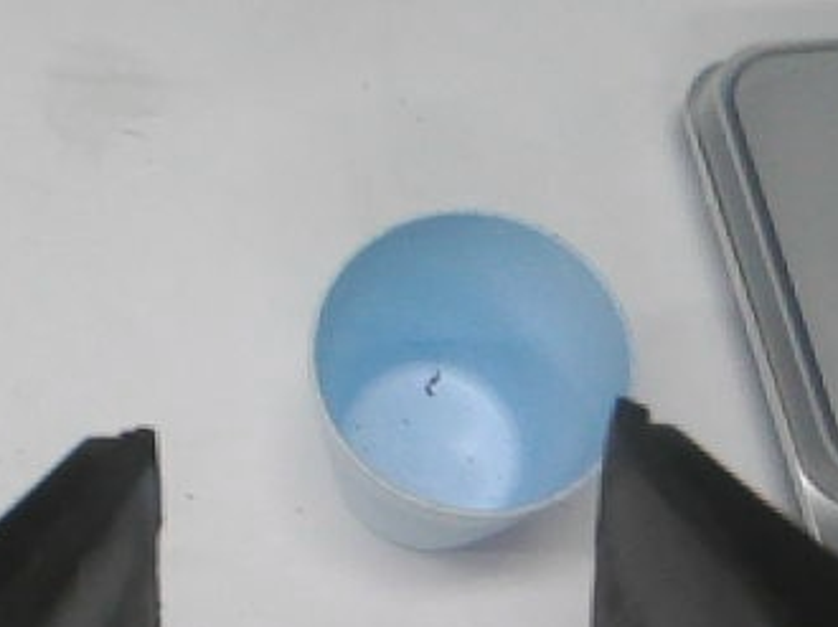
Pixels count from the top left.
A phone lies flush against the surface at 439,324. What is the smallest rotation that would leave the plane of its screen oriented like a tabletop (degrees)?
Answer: 85
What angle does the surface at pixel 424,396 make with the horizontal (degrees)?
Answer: 5
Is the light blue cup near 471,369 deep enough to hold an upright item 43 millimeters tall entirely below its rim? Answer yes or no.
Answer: yes
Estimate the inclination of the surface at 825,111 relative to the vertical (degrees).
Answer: 88
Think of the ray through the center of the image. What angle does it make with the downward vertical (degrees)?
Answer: 24
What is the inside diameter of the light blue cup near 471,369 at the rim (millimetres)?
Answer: 72
